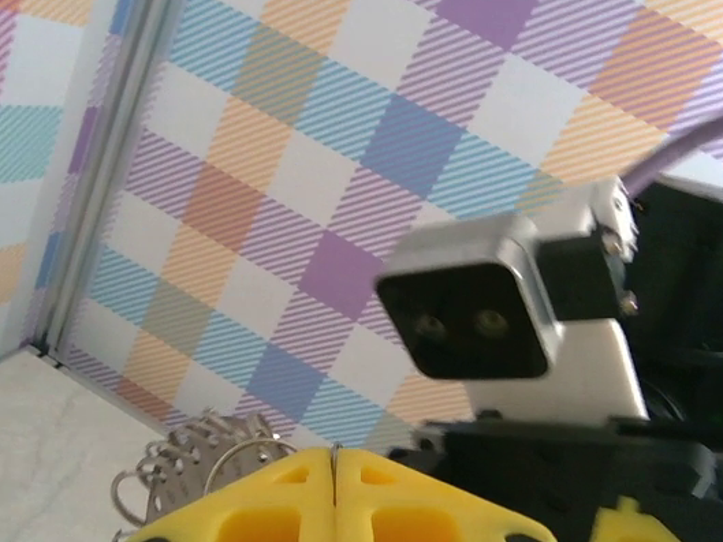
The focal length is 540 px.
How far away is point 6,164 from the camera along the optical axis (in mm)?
535

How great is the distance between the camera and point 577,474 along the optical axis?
0.484 ft

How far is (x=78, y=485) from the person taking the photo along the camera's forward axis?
0.572 meters

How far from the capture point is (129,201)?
0.696 metres

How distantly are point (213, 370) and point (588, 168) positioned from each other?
53.5 cm

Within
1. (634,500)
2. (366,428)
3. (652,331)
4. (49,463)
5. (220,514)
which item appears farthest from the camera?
(366,428)

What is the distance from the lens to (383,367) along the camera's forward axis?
0.689 meters

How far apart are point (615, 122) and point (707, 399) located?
43.6cm

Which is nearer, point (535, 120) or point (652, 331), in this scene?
point (652, 331)

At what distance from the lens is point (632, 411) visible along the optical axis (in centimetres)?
16.3

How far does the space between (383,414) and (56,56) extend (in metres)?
0.559

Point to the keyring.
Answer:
[196, 451]

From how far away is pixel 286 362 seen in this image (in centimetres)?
71.4

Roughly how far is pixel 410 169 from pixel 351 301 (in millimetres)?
176

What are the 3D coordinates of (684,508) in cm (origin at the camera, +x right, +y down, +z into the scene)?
(7.0, 5.2, 11.9)

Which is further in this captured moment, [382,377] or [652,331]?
[382,377]

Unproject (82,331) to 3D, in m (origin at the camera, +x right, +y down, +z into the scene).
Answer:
(-0.412, 0.089, 0.766)

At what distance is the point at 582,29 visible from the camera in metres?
0.544
